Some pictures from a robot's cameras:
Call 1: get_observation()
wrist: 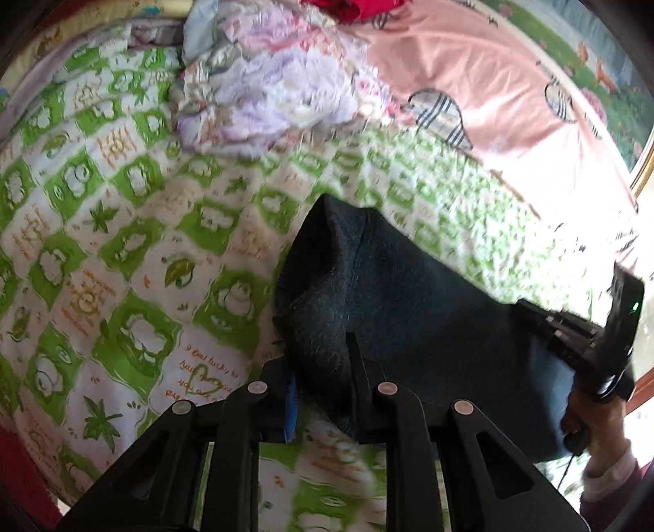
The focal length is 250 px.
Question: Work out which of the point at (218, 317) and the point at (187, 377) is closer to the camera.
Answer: the point at (187, 377)

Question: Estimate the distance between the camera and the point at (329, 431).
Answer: ~10.8 cm

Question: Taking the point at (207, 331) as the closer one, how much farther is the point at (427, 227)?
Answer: ~15.8 cm

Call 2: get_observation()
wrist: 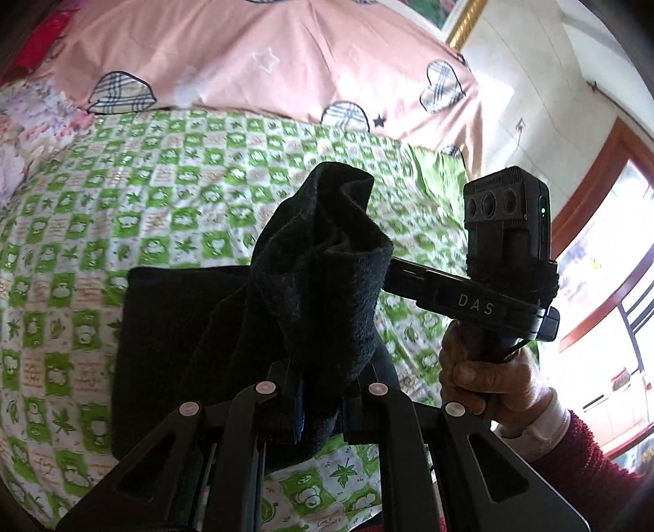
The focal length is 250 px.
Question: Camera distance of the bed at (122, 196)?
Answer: ~25.4 cm

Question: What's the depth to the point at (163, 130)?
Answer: ~34.3 cm

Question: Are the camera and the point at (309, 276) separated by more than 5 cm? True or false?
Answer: true

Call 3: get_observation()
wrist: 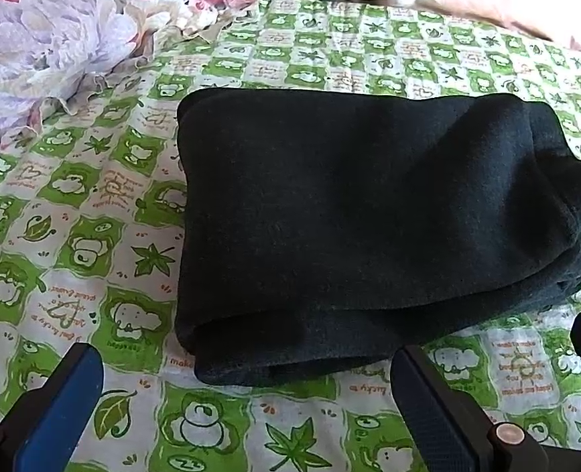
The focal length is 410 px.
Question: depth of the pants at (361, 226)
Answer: ~17.8 cm

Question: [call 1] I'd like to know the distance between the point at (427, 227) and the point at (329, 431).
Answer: ~24.9 cm

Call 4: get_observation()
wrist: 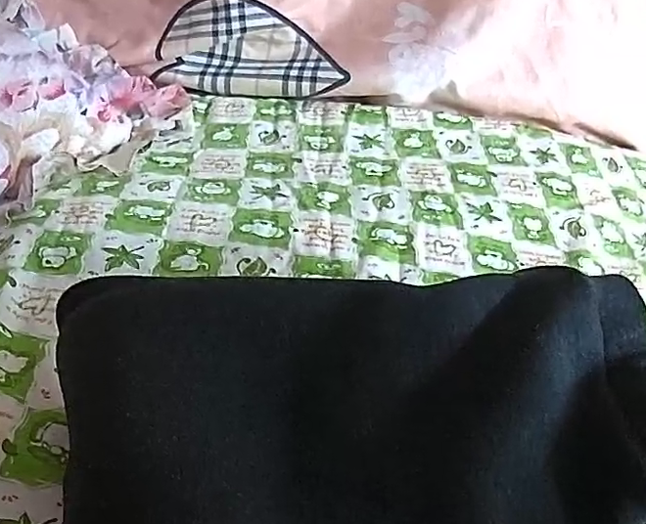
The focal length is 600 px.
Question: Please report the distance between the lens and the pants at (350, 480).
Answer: ~16.9 cm

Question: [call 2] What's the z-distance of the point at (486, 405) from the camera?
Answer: ~13.3 cm

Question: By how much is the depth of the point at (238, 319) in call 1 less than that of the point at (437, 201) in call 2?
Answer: 47.6 cm

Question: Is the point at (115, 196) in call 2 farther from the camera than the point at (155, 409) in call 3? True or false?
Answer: true

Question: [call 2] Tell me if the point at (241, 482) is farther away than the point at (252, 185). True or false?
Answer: false

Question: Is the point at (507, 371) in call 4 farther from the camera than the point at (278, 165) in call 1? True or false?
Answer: false

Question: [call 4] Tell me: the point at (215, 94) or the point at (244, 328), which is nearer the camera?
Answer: the point at (244, 328)

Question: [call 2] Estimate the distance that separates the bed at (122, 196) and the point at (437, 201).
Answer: ~68.9 cm

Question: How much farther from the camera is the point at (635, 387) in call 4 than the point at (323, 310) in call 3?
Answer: 5.6 cm

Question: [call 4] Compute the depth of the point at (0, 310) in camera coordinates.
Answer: ~29.0 cm

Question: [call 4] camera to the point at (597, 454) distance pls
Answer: ~18.8 cm

